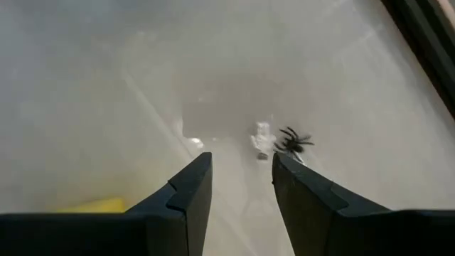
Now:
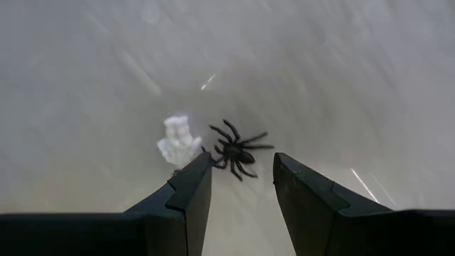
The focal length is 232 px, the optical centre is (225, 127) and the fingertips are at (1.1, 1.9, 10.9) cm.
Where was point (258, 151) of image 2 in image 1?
[305, 145]
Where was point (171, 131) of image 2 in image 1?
[261, 130]
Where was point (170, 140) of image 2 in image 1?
[260, 135]
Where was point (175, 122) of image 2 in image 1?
[264, 125]
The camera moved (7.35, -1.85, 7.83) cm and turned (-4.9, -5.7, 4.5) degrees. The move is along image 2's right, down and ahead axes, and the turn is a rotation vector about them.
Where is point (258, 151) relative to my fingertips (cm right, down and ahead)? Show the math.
Match in image 1: (305, 145)
Lens distortion: small
Corrected for the turn = (305, 145) rotated by (4.9, 5.7, -4.5) degrees = (332, 118)
Parallax in x = 332 - 258 = 74 px
Pixels from centre = 332 - 225 = 107 px
Depth = (focal length * move right - pixels from centre * move ahead) / parallax = (232 * 7.35 - 107 * 7.83) / 74 = (1705.2 - 837.81) / 74 = 867.39 / 74 = 11.7 cm
Right of the camera = (x - centre x) * depth / focal length = (258 - 225) * 11.7 / 232 = 1.7 cm
Down from the camera = (y - centre y) * depth / focal length = (151 - 127) * 11.7 / 232 = 1.2 cm
From the fingertips = (right, down, depth) - fingertips = (1.7, 1.2, 11.7) - (1.1, 1.9, 10.9) = (0.6, -0.7, 0.8) cm
Between the fingers? maybe
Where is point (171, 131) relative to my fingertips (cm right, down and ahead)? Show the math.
Match in image 1: (261, 130)
Lens distortion: small
Corrected for the turn = (261, 130) rotated by (4.9, 5.7, -4.5) degrees = (285, 106)
Parallax in x = 285 - 171 = 114 px
Pixels from centre = 285 - 225 = 60 px
Depth = (focal length * move right - pixels from centre * move ahead) / parallax = (232 * 7.35 - 60 * 7.83) / 114 = (1705.2 - 469.8) / 114 = 1235.4 / 114 = 10.8 cm
Right of the camera = (x - centre x) * depth / focal length = (171 - 225) * 10.8 / 232 = -2.5 cm
Down from the camera = (y - centre y) * depth / focal length = (131 - 127) * 10.8 / 232 = 0.2 cm
From the fingertips = (right, down, depth) - fingertips = (-2.5, 0.2, 10.8) - (1.1, 1.9, 10.9) = (-3.6, -1.7, -0.1) cm
Between the fingers? maybe
